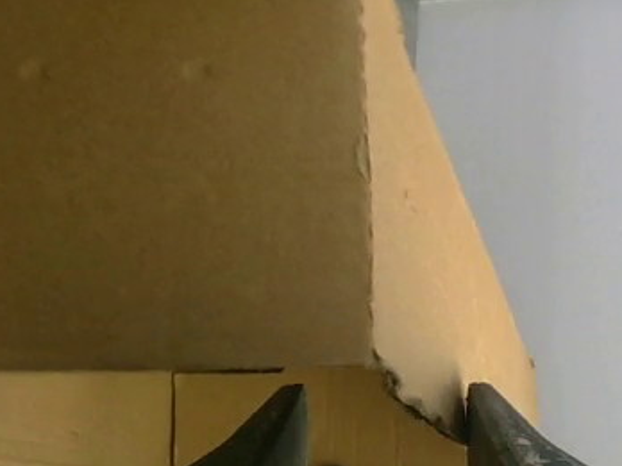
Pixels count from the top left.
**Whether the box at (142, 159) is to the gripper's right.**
No

